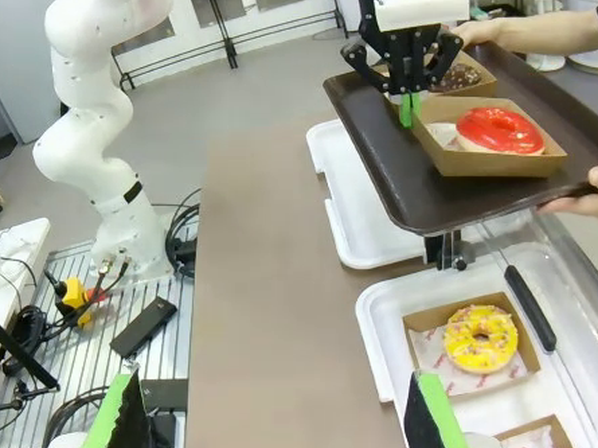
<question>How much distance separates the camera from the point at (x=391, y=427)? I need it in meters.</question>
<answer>roughly 0.532 meters</answer>
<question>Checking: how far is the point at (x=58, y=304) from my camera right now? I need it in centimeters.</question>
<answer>roughly 95.2 centimeters</answer>
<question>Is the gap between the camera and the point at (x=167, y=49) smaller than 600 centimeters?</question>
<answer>yes</answer>
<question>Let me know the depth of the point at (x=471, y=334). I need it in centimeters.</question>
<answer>roughly 57.0 centimeters</answer>
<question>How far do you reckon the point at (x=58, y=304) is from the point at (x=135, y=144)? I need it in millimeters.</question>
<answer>roughly 2576 millimeters</answer>
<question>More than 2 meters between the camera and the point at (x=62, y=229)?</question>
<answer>yes</answer>
